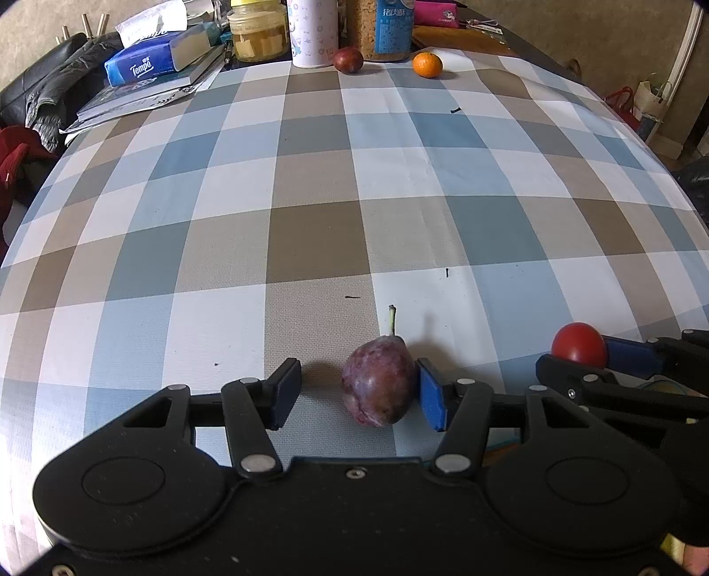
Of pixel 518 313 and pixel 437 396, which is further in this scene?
pixel 518 313

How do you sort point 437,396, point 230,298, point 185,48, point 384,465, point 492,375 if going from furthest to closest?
point 185,48
point 230,298
point 492,375
point 437,396
point 384,465

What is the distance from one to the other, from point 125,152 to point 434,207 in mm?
344

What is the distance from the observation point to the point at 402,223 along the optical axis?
0.222 meters

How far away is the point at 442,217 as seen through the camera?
22.6 cm

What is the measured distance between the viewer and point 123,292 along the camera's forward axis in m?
0.193

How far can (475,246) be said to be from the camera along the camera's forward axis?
8.37 inches

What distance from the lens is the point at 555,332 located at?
180 mm

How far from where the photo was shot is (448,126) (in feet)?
0.952

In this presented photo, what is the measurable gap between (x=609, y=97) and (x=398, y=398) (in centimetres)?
235.0

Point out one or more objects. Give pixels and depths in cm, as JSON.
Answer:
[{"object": "white tumbler", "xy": [311, 31], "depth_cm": 32.4}, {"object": "checked tablecloth", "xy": [309, 212], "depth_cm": 22.7}, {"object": "tissue pack", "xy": [155, 58], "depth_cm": 33.5}, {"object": "purple plum", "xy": [379, 380], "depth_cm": 12.9}, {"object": "jar", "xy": [258, 31], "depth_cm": 34.9}, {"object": "blue-labelled canister", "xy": [384, 28], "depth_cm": 33.1}]

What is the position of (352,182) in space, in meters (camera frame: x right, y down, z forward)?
(-0.004, -0.081, 0.243)

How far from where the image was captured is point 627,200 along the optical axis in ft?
0.825

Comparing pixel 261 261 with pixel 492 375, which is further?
pixel 261 261

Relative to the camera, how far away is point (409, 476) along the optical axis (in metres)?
0.057

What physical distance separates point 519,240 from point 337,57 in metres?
0.313

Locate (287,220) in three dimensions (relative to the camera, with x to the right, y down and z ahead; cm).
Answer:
(-4.9, -4.8, 22.4)

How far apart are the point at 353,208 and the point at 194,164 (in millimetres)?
163
